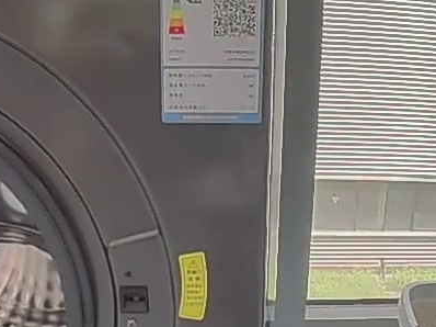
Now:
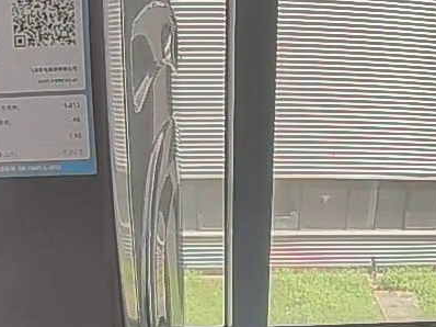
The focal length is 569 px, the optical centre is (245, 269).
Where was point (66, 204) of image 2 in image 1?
[239, 142]
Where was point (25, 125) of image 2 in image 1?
[215, 88]
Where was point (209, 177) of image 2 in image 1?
hidden
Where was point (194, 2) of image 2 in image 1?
hidden
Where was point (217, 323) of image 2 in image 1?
hidden
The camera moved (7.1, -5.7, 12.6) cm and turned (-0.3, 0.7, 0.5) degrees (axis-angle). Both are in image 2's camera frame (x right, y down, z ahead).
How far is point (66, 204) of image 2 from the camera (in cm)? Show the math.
In image 1: (239, 142)
Lens distortion: too large to triangulate
Depth by eye ≈ 25.4 cm
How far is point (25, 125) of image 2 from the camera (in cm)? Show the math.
In image 1: (215, 88)
Lens distortion: too large to triangulate
Depth by eye ≈ 23.7 cm
